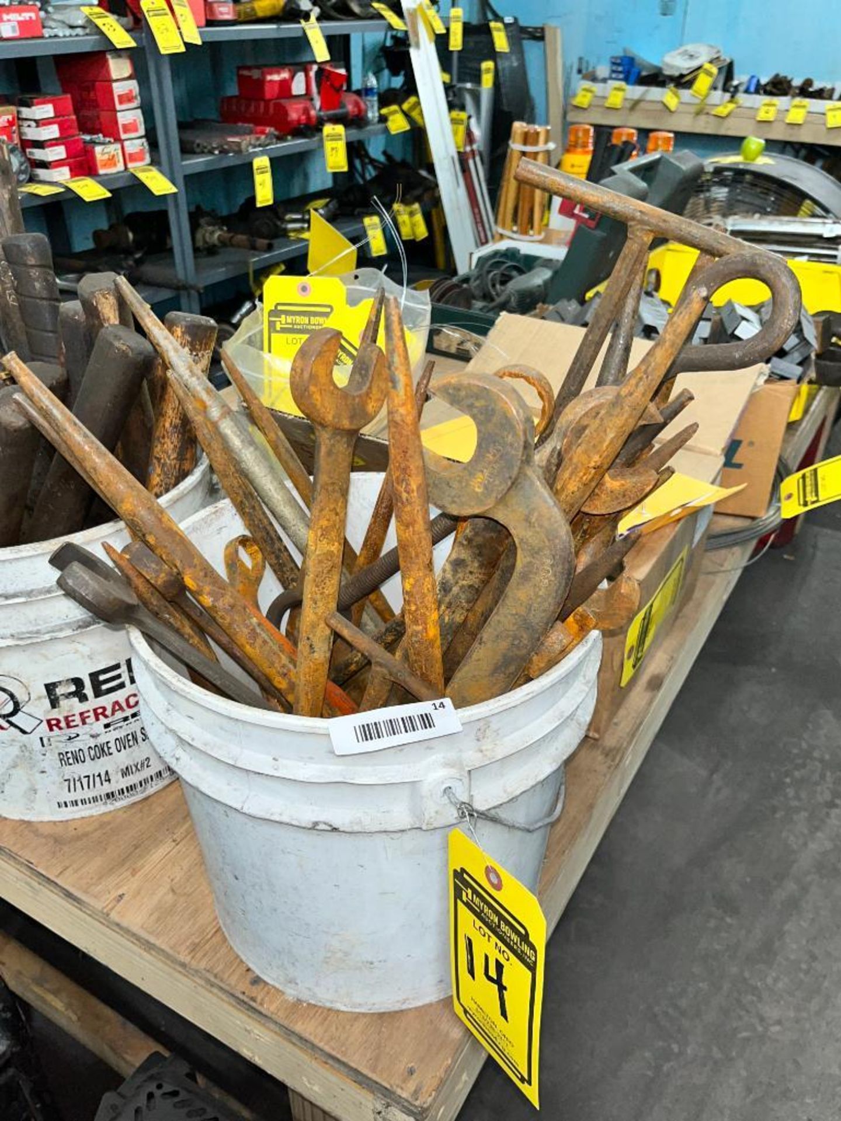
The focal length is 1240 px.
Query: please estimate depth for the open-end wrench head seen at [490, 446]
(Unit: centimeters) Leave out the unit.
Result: 74.0
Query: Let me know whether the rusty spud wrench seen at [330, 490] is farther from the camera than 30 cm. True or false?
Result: true
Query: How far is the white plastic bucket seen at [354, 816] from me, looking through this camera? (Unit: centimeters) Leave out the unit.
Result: 82.1
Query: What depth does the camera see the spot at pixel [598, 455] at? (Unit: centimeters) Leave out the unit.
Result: 80.7
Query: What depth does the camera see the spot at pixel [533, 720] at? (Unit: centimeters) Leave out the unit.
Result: 84.0
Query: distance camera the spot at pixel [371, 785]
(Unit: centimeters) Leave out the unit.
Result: 80.9
